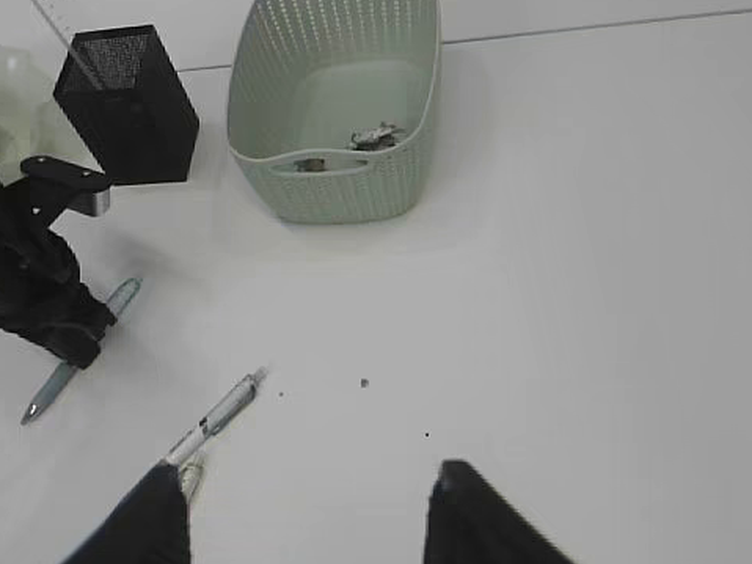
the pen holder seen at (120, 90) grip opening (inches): 4
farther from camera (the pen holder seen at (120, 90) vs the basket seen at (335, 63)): basket
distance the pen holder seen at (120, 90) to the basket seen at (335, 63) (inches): 8
